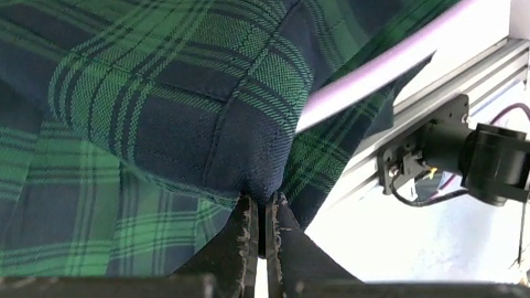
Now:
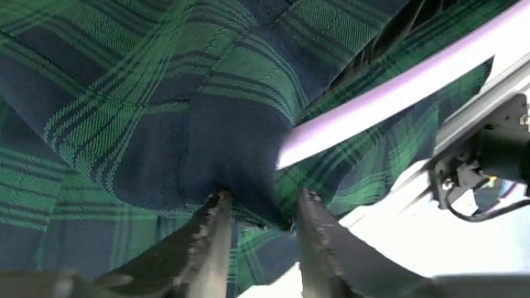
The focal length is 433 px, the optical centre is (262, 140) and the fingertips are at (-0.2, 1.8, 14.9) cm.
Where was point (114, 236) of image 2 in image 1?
[79, 200]
